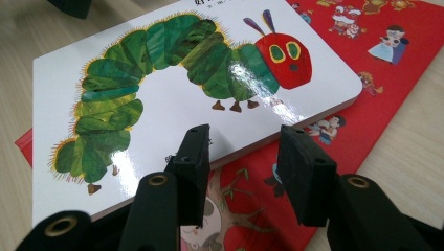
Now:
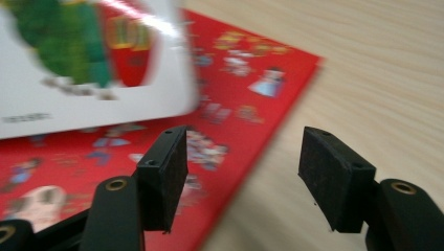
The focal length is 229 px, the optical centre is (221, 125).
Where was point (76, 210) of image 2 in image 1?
hidden
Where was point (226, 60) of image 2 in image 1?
[332, 18]
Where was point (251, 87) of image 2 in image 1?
[367, 51]
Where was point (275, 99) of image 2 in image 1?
[398, 66]
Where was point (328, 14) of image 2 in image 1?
out of view
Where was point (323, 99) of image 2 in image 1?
out of view
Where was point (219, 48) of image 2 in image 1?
[321, 4]
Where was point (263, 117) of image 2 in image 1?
[385, 86]
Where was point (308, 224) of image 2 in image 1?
out of view
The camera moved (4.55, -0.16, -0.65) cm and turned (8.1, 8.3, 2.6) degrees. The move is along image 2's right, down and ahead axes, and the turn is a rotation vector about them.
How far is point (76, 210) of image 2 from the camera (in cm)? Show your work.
Match in image 1: hidden, so can't triangulate
Depth ≈ 12.8 cm
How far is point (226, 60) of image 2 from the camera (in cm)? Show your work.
Match in image 1: (332, 18)
Lens distortion: small
Corrected for the turn = (332, 18) rotated by (-8.1, -8.3, -2.6) degrees = (285, 56)
Shift in x = 285 − 226 = 59 px
Pixels from centre = 285 − 221 = 64 px
Depth = (focal length × move right − pixels from centre × move ahead) ÷ shift = (229 × 4.55 − 64 × (-0.65)) ÷ 59 = (1041.95 − (-41.6)) ÷ 59 = 1083.55 ÷ 59 = 18.4 cm
